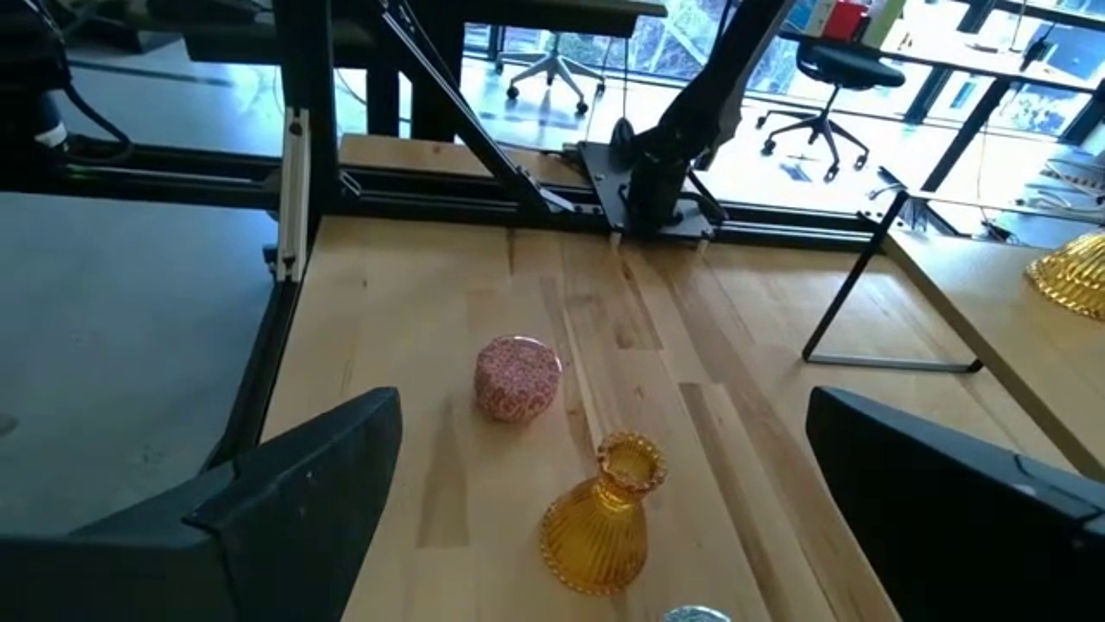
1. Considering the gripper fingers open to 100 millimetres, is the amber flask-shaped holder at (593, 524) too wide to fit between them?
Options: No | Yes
No
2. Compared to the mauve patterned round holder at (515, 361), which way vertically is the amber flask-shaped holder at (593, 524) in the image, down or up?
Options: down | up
down
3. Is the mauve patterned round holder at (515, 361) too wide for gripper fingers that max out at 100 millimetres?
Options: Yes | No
No
